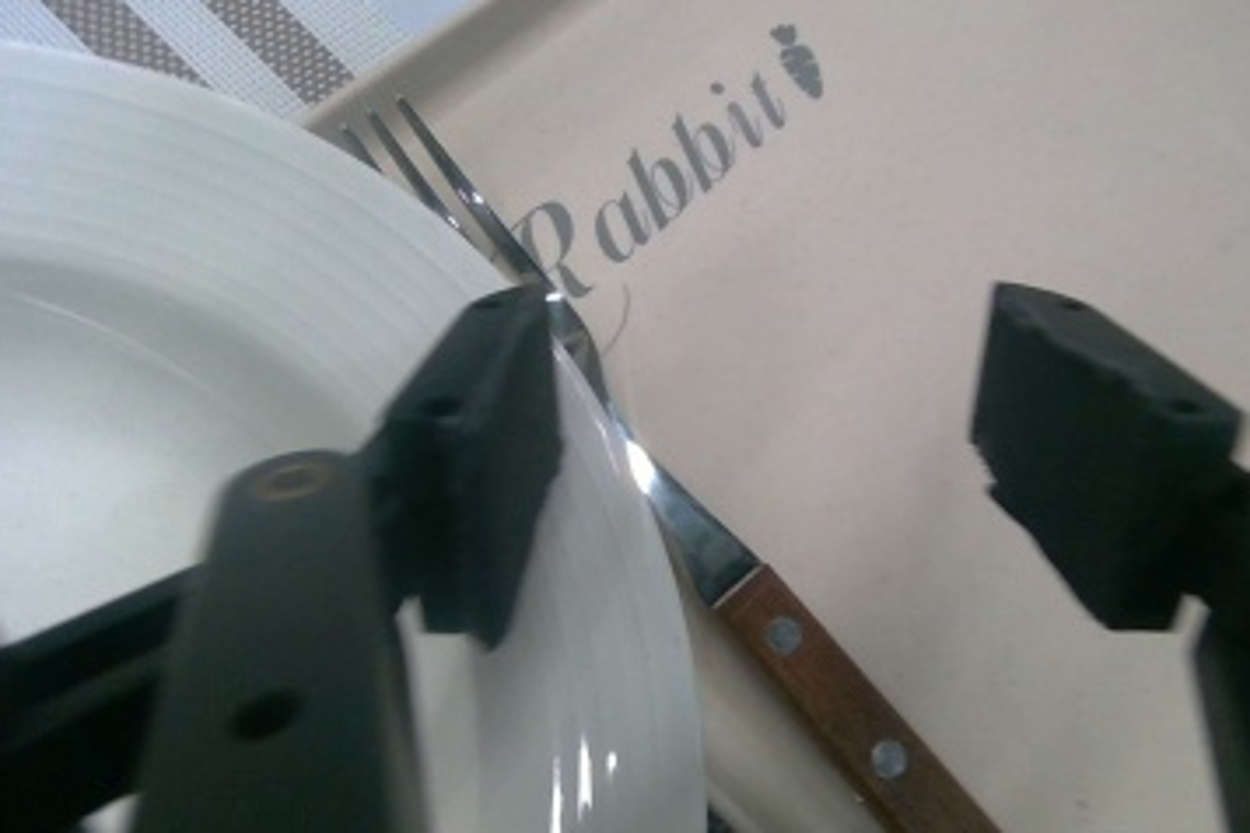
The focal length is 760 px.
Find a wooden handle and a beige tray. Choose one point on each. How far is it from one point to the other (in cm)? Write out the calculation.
Wooden handle: pixel (789, 635), depth ≈ 13.0 cm
Beige tray: pixel (1167, 155), depth ≈ 18.6 cm
Offset in the image plane ≈ 14.1 cm
Depth offset = 18.6 − 13.0 = 5.6 cm
Distance = √(offset in the image plane² + depth offset²) = √(14.1² + 5.6²) = 15.2 cm
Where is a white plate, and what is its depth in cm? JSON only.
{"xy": [222, 285], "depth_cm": 11.5}
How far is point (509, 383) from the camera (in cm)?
8.6
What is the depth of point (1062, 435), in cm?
9.1
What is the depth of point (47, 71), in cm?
11.1
